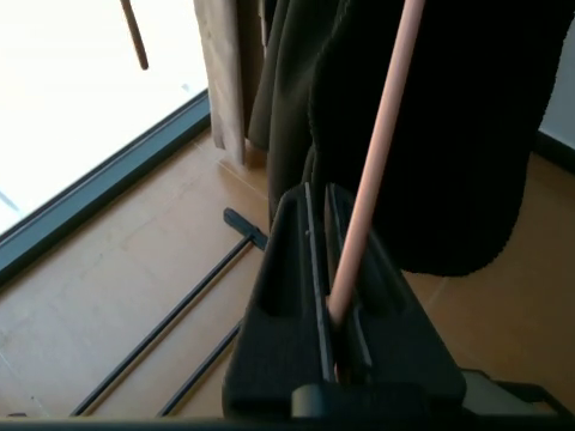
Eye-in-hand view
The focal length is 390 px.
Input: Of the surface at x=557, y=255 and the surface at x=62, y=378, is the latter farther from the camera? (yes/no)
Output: No
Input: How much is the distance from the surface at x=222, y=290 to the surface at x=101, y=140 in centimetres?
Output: ~70.1 cm
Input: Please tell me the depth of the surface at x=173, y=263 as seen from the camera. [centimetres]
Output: ~118.3 cm
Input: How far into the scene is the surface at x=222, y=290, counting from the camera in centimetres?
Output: ~114.2 cm
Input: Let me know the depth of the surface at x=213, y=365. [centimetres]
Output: ~102.8 cm
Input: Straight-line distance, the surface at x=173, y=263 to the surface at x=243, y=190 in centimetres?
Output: ~33.6 cm
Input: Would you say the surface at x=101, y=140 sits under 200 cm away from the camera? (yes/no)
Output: Yes
